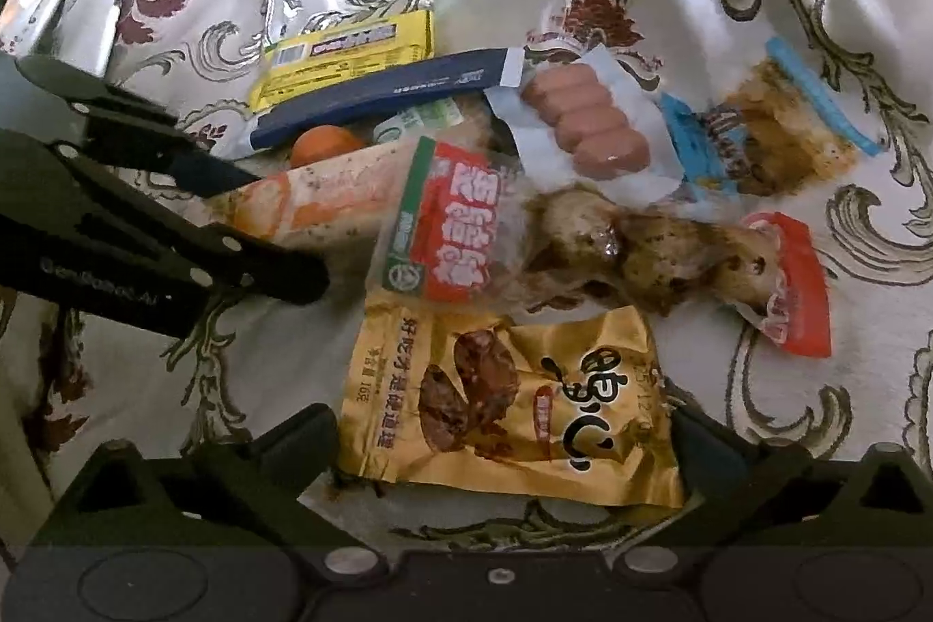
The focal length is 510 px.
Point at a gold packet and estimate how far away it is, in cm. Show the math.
Location: (475, 400)
Edges: (510, 492), (520, 326)
Apparent size = sqrt((520 - 510)^2 + (492 - 326)^2) = 166 px
True size: about 4.8 cm
Distance = focal length * true size / apparent size = 510 * 4.8 / 166 = 14.7 cm
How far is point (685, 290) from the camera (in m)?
0.15
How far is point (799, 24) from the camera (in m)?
0.17
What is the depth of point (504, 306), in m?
0.15
